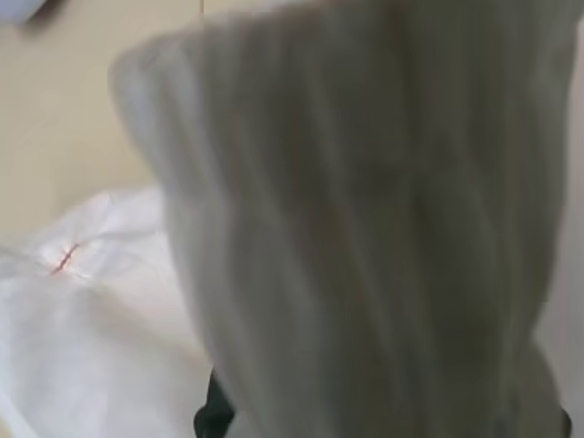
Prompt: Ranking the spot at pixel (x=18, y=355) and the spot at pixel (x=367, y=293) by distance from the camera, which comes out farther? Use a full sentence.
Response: Of the spot at pixel (x=18, y=355) and the spot at pixel (x=367, y=293), the one farther from the camera is the spot at pixel (x=18, y=355).

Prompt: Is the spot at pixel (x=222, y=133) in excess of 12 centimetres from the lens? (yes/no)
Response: no

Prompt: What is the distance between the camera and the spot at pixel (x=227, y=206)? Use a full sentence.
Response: The camera is separated from the spot at pixel (x=227, y=206) by 6.7 centimetres.

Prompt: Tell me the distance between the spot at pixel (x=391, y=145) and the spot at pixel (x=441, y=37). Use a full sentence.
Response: As the crow flies, the spot at pixel (x=391, y=145) to the spot at pixel (x=441, y=37) is 1.3 centimetres.

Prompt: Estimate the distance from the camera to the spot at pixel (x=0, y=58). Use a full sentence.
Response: In camera coordinates, the spot at pixel (x=0, y=58) has a depth of 44.1 centimetres.

